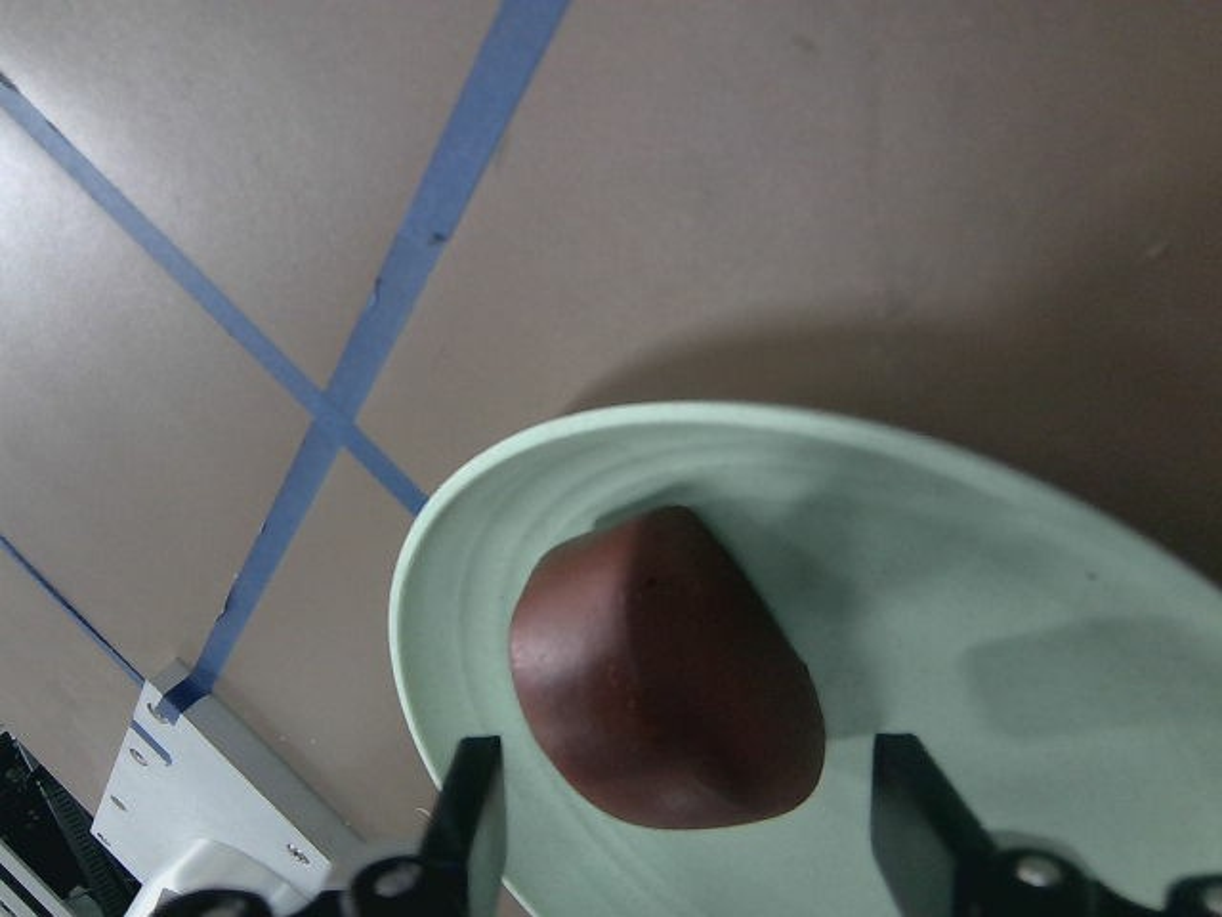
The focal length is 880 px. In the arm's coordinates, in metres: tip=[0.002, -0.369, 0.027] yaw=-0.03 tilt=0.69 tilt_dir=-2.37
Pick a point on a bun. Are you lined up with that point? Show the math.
Bun: pixel (669, 696)
Going straight down, the gripper lands at: (684, 778)
Gap right in the picture ≈ -0.003 m
Gap up in the picture ≈ 0.024 m
Picture right, in the arm's axes = (cos(yaw), sin(yaw)) = (cos(-0.03), sin(-0.03)) = (1.000, -0.030)
Picture up, in the arm's axes = (-sin(yaw), cos(yaw)) = (0.030, 1.000)
Move = gap right × picture right + gap up × picture up = -0.003 × (1.000, -0.030) + 0.024 × (0.030, 1.000) = (-0.002, 0.024) m
Target = tip + move = (0.002, -0.369) + (-0.002, 0.024) = (0.000, -0.345) m
Length of the move = √((-0.002)² + 0.024²) = 0.024 m
Lined up (within 0.02 m)? 0.024 ≥ 0.02, so no
